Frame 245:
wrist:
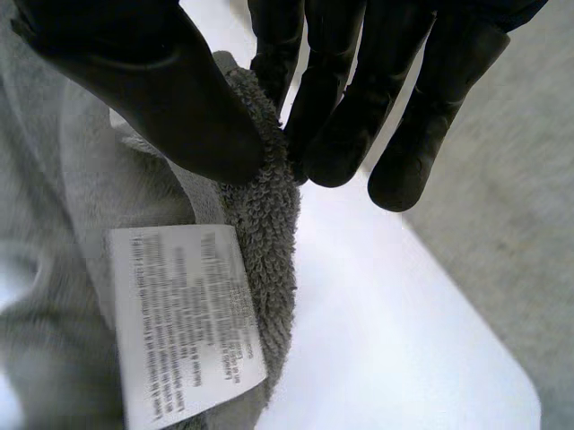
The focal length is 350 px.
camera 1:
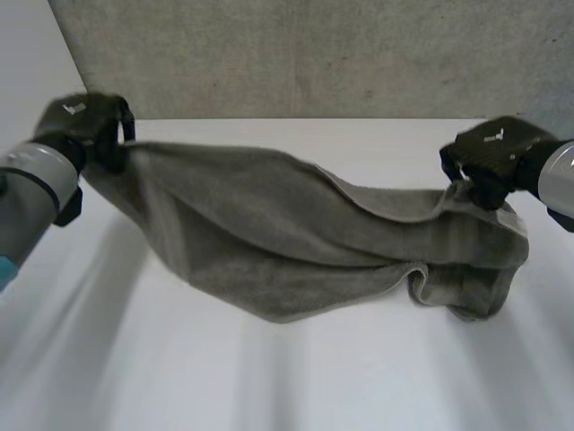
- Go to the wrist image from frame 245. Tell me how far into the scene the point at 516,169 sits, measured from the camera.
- 55.5 centimeters
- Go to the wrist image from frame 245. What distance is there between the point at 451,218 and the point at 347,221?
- 20.2 centimeters
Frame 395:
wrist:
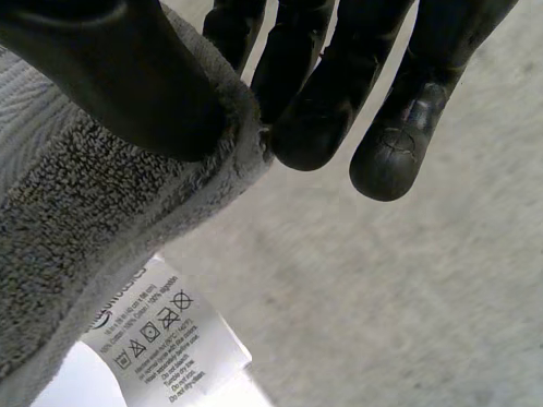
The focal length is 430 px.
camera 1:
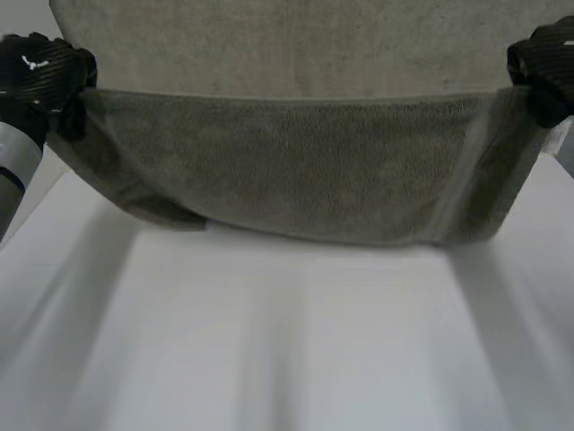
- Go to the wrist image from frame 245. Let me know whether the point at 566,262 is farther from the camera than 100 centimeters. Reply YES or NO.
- NO
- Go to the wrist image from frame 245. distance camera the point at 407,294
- 56.1 centimeters
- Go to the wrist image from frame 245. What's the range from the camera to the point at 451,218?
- 63.1 centimeters
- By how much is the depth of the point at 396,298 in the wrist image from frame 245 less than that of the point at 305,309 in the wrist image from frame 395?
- 13.2 centimeters
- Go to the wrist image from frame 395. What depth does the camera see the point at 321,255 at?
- 66.1 centimeters
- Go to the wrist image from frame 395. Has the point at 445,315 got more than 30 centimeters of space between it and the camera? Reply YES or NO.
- YES
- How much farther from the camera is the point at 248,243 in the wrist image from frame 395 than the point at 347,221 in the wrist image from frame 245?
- 10.1 centimeters
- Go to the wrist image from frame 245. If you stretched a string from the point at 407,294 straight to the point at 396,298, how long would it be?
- 3.0 centimeters
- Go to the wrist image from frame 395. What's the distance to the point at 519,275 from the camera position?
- 60.8 centimeters
